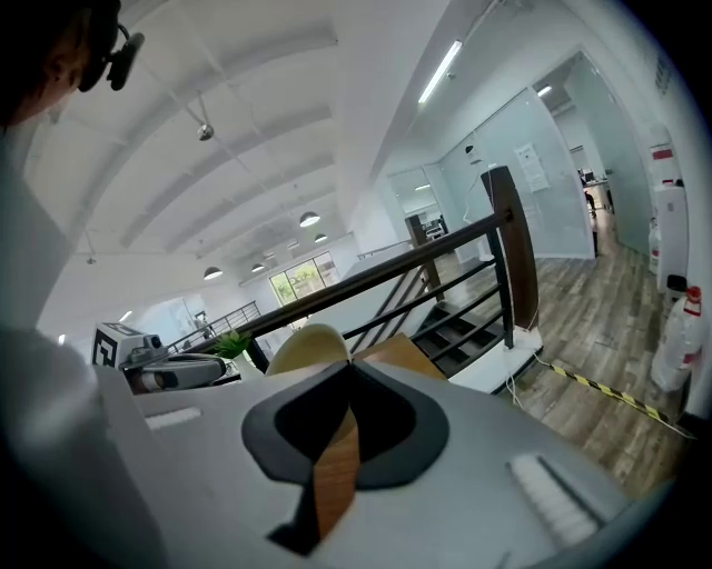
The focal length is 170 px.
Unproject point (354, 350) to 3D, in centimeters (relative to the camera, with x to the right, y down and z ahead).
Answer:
(4.0, 107.4, 229.0)

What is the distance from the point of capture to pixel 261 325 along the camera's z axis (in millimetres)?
686

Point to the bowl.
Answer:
[304,342]

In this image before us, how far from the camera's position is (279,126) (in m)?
2.271

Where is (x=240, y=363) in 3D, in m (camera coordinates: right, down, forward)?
(-0.449, 0.359, 0.565)

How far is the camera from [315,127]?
2.613m

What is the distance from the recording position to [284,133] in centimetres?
245.1

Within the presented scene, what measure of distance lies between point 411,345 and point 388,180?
11.183ft

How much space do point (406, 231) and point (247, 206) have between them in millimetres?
4211

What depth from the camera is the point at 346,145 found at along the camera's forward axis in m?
2.607

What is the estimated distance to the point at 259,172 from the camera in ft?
10.454

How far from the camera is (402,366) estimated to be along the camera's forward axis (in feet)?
1.576

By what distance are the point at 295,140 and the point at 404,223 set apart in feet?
9.200

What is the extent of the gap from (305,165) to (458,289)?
435.4cm

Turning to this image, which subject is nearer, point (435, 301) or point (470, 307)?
point (470, 307)

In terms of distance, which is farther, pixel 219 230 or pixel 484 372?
pixel 219 230

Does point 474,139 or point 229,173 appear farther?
point 229,173

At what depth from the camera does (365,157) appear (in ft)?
7.166
